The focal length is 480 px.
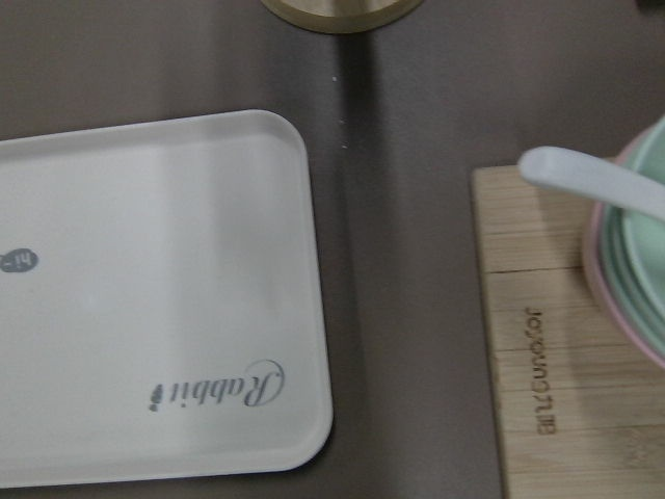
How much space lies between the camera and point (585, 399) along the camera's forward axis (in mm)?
270

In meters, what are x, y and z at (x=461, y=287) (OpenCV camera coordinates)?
(0.078, 0.024, 0.294)

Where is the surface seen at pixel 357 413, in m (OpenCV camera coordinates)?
(0.015, 0.099, 0.289)

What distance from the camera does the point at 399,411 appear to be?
287 mm

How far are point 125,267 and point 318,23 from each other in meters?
0.205

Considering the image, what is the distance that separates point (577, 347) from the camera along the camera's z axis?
274 millimetres

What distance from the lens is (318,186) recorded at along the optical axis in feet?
1.020

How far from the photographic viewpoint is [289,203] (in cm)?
30.9

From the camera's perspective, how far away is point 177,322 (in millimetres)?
306

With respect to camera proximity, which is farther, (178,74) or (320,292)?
(178,74)

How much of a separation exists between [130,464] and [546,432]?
0.813ft

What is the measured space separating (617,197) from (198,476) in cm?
27.1

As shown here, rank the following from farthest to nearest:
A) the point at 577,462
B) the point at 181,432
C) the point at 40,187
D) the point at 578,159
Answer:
the point at 40,187
the point at 181,432
the point at 577,462
the point at 578,159

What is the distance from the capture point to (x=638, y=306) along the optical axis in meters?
0.196

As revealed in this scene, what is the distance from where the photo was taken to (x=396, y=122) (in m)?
0.312

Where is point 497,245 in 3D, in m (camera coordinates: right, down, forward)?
(0.097, -0.001, 0.284)

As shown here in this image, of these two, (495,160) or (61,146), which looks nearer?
(495,160)

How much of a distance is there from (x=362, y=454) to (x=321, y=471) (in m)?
0.026

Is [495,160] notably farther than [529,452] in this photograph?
Yes

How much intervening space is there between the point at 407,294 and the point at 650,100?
195 mm

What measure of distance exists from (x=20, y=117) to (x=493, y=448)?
381mm

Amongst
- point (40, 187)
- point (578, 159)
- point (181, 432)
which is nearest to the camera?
point (578, 159)

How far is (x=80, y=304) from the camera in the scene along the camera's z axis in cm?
31.4
